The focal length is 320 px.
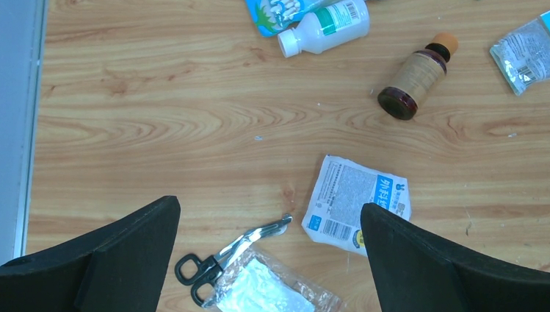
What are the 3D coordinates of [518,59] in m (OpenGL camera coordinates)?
(0.275, 0.108, -0.361)

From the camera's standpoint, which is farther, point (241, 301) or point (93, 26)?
point (93, 26)

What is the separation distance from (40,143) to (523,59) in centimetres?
58.9

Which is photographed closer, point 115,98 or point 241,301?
point 241,301

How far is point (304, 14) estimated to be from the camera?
379 mm

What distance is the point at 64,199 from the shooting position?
0.382 m

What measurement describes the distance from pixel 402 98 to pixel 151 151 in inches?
11.60

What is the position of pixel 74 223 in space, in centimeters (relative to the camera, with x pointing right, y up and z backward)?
(-24.5, -8.2, -37.7)

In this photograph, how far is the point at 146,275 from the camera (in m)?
0.110

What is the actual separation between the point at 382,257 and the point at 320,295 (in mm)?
255

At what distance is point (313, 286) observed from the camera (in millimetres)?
346

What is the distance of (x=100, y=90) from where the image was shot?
40.4 centimetres

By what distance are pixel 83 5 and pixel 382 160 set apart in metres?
0.440

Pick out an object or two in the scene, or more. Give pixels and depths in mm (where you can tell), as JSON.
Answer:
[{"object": "clear bag", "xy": [269, 299]}, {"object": "white bottle", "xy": [324, 26], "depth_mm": 352}, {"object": "brown bottle", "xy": [412, 78], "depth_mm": 337}, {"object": "white-and-blue packet", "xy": [357, 203]}, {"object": "blue pouch", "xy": [283, 1], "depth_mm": 386}]

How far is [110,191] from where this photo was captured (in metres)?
0.381

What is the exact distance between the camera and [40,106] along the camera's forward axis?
1.327 ft

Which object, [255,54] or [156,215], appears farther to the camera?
[255,54]

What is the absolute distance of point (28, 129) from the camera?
41.4cm
